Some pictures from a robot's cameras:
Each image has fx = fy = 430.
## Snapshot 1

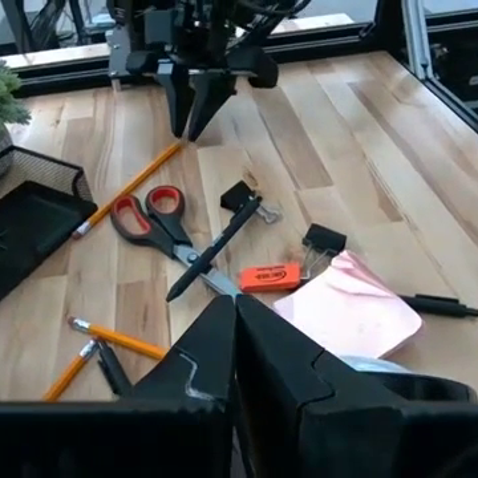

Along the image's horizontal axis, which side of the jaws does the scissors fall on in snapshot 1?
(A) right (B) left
B
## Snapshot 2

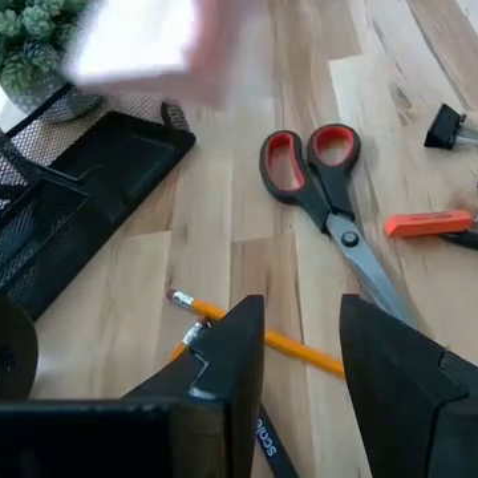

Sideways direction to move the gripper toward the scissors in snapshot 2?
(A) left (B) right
B
